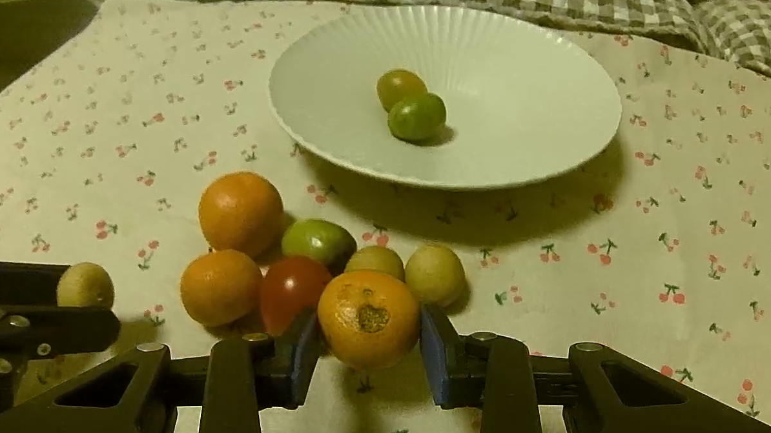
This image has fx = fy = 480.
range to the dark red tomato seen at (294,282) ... 18 cm
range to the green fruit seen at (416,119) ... 27 cm
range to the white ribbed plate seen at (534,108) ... 29 cm
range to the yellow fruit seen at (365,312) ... 13 cm
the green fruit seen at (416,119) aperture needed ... 3 cm
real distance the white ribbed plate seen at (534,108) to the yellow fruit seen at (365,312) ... 22 cm
